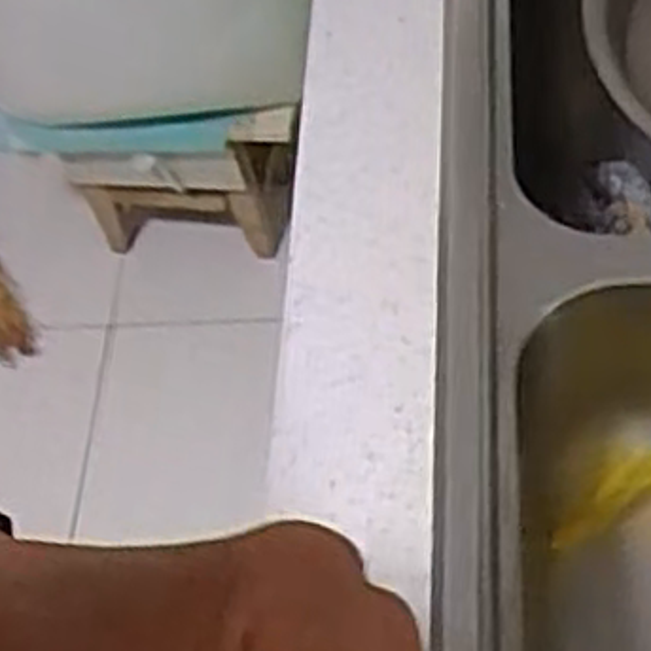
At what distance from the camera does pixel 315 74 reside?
27.56 inches

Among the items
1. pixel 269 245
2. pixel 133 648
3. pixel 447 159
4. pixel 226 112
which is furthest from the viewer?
pixel 269 245

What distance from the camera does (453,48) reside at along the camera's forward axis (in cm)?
70.6

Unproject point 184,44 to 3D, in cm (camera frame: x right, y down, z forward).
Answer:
(-13.7, -27.4, 128.6)

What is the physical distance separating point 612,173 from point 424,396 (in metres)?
0.296

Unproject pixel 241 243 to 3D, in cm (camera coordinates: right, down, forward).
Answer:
(-10.4, -10.3, 165.0)

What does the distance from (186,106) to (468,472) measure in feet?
2.879

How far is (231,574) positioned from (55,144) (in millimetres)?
1259

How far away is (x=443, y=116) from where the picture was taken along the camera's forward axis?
678 millimetres

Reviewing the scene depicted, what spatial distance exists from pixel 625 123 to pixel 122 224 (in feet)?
3.261

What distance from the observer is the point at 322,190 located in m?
0.662

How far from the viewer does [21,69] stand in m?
1.385

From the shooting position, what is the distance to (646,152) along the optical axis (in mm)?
806

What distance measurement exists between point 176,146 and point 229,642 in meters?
1.219

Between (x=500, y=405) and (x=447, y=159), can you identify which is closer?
(x=500, y=405)

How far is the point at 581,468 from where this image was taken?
26.73 inches

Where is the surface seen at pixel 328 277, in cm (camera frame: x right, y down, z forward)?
(0.2, -2.3, 63.8)

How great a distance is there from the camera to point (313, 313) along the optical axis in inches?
24.96

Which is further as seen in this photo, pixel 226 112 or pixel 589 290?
pixel 226 112

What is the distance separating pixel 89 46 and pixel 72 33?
0.021 m

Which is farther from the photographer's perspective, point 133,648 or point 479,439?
point 479,439

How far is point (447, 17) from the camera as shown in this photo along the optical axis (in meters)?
0.719

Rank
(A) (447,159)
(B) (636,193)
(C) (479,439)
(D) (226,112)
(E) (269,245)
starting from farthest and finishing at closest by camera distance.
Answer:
(E) (269,245) → (D) (226,112) → (B) (636,193) → (A) (447,159) → (C) (479,439)
